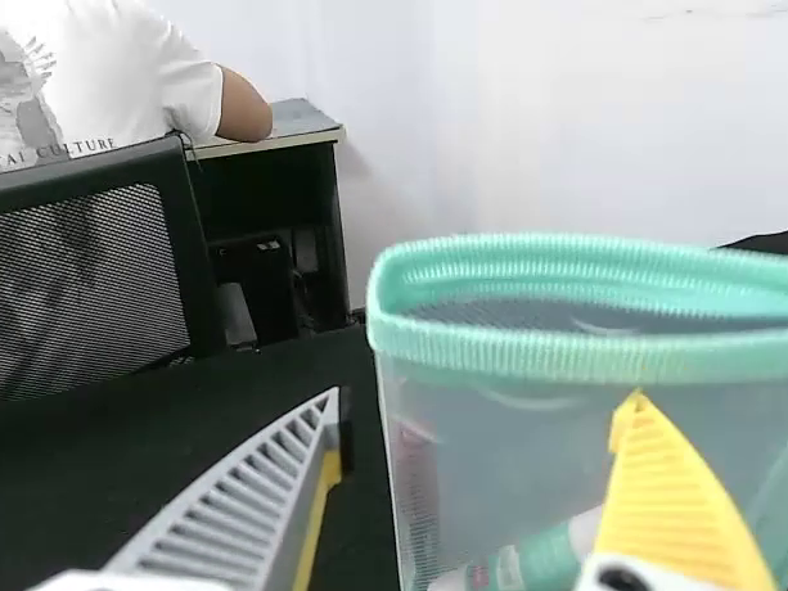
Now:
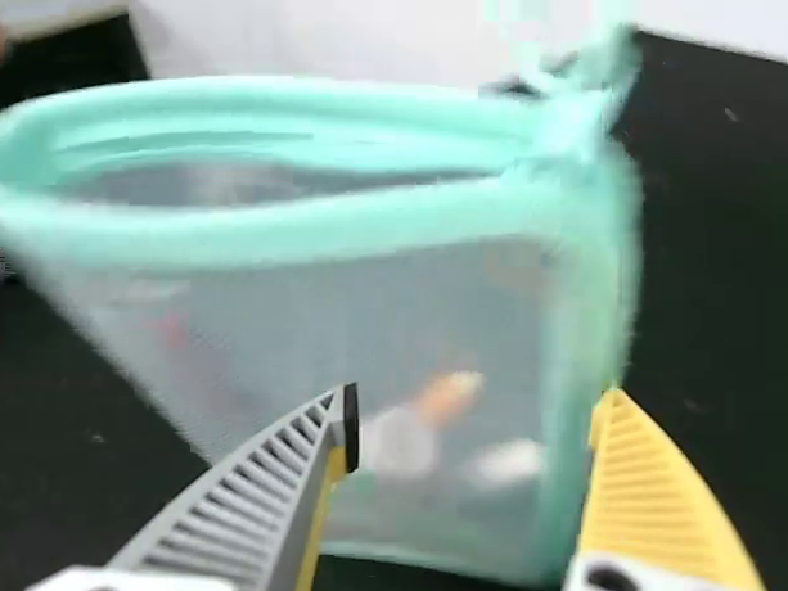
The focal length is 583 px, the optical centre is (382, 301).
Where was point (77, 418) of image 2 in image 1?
hidden
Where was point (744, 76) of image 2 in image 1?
out of view
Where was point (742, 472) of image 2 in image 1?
out of view
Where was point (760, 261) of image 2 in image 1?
out of view
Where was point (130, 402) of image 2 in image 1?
hidden
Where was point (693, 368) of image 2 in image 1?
out of view
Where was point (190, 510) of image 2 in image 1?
on the gripper
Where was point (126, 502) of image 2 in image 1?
hidden
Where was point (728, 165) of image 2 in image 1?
out of view
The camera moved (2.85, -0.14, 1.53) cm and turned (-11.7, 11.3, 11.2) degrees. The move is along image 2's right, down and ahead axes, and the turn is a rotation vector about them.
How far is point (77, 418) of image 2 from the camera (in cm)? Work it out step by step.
Same point in image 1: hidden, so can't triangulate
Estimated depth ≈ 34.1 cm
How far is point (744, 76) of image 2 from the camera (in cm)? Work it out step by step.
Same point in image 1: out of view, so can't triangulate
Estimated depth ≈ 58.2 cm
